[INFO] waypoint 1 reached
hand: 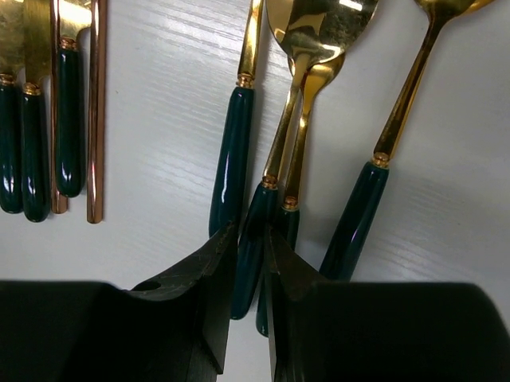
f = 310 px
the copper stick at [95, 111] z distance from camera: 16.0 cm
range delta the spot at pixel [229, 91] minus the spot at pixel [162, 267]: -4.7 cm
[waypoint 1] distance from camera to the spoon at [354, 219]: 13.6 cm
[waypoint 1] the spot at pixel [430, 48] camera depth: 11.3 cm
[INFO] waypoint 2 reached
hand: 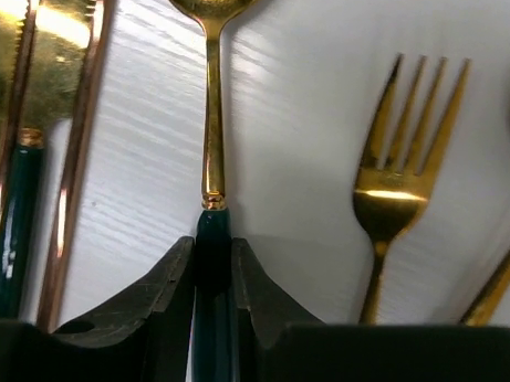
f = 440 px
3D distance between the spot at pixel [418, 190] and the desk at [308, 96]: 4.4 cm
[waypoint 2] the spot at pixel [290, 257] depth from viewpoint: 14.9 cm
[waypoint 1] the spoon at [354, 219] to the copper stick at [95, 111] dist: 14.0 cm
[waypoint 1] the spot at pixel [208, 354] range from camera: 7.4 cm
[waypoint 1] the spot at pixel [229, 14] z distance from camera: 13.1 cm
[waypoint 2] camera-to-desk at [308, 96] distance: 13.4 cm
